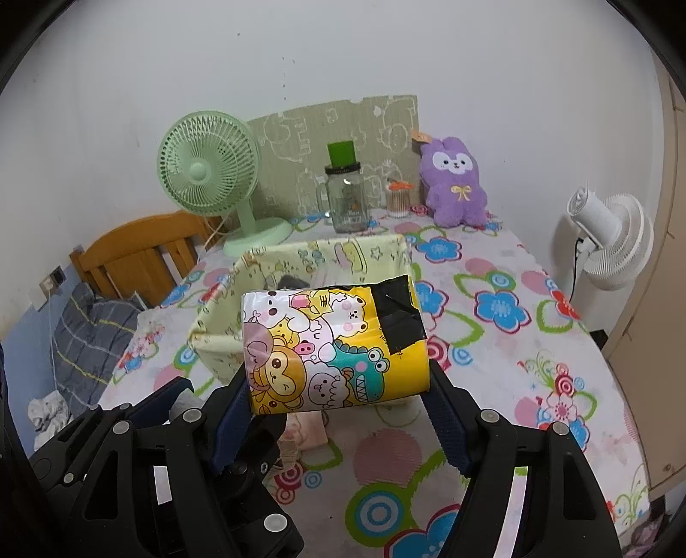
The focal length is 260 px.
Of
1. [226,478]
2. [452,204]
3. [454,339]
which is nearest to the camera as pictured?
[226,478]

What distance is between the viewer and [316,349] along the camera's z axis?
99mm

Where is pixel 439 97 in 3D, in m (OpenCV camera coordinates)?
(0.228, -0.454, 0.454)

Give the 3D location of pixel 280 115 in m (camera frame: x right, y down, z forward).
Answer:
(-0.145, -0.426, 0.513)

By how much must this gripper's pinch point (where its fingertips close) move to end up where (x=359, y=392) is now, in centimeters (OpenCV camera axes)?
(0.6, 0.1, -3.3)

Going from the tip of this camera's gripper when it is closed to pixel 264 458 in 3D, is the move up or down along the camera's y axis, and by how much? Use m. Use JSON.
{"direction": "down", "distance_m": 0.027}

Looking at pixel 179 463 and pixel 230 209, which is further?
pixel 230 209

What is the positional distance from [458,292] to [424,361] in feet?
0.90

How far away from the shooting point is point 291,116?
515 mm

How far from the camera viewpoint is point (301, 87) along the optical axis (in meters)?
0.47

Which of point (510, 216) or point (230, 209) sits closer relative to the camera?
point (230, 209)

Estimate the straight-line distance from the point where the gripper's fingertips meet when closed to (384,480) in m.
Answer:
0.13

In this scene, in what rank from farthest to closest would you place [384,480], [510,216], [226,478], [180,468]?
1. [510,216]
2. [384,480]
3. [226,478]
4. [180,468]

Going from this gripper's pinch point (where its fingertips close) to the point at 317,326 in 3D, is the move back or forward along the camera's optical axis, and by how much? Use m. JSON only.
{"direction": "back", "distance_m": 0.027}

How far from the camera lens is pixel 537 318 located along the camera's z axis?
27.1 centimetres

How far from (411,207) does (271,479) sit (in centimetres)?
60.8

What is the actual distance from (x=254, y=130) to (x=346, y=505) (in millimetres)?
718

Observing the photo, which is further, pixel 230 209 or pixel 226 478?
pixel 230 209

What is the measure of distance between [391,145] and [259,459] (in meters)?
0.64

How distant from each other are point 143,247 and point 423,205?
0.91 metres

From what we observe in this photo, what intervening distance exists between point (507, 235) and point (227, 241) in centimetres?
62.1

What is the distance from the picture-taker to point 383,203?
636 millimetres

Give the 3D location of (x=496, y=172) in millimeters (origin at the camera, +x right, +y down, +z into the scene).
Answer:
(400, -314, 543)

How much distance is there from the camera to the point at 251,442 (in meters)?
0.09

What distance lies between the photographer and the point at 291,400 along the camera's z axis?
0.309 ft

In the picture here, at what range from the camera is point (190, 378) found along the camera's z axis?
290 millimetres

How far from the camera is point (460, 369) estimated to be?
0.805 feet
